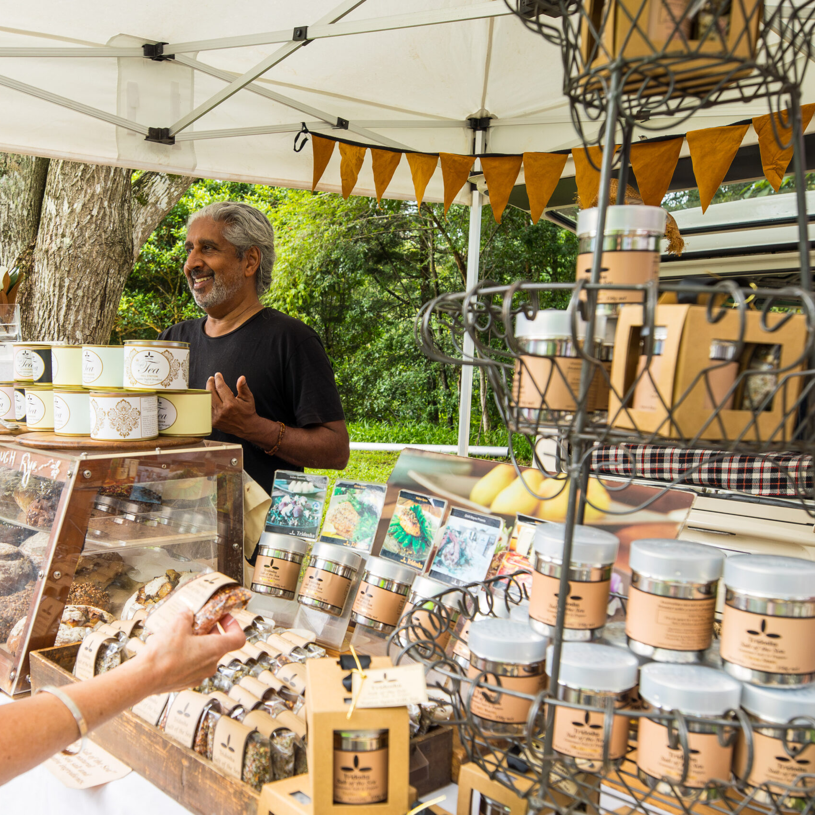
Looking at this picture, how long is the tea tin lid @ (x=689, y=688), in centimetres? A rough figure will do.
about 8 cm
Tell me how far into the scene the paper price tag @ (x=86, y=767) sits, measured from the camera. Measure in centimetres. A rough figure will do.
about 102 cm
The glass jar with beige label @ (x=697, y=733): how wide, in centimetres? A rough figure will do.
about 7 cm
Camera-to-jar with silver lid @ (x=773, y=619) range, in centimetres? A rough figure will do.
about 68 cm
